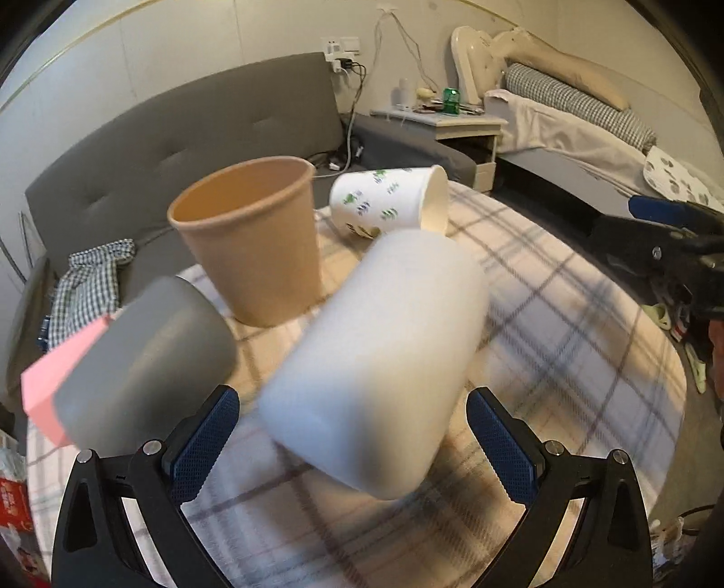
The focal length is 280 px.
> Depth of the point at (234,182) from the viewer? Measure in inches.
6.7
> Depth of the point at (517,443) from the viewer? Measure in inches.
2.6
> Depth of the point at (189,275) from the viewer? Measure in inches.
9.0
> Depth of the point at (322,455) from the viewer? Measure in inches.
3.4
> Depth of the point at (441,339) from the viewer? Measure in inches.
3.6
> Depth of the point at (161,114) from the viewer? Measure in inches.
21.0
